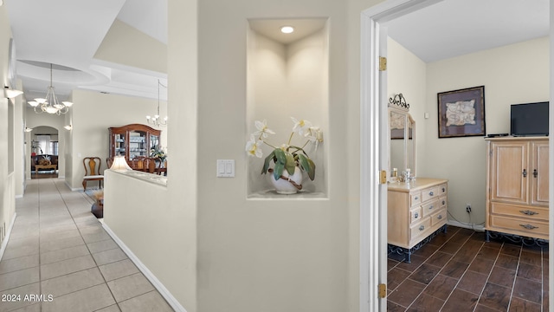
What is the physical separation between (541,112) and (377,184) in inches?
132

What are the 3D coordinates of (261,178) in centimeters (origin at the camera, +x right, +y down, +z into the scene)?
(-11, 16, 193)

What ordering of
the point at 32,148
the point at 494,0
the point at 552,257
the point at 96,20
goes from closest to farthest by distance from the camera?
the point at 552,257 → the point at 494,0 → the point at 96,20 → the point at 32,148

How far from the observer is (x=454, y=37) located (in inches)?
138

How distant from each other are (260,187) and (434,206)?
8.89ft

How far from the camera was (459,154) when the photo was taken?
13.5 feet

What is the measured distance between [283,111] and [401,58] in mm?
2660

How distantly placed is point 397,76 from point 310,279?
3093 millimetres

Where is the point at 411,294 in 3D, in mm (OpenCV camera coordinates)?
(1119, 1148, 2232)

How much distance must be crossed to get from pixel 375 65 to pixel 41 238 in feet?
14.4

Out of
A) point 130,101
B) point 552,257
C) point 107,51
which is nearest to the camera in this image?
point 552,257

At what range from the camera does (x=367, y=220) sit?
1563 mm

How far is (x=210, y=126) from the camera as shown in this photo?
5.48 ft

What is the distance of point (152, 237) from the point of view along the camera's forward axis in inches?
90.7

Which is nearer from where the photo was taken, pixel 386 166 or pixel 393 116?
pixel 386 166

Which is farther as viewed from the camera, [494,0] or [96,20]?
[96,20]

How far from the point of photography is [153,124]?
8438 mm

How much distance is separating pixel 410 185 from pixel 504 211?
1.45m

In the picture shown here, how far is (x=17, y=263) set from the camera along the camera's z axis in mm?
2752

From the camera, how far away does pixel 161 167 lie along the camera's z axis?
23.1ft

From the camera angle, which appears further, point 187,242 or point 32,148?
point 32,148

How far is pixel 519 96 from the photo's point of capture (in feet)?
11.9

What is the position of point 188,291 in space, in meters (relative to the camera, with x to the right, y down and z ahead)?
(-0.60, 0.91, 1.81)
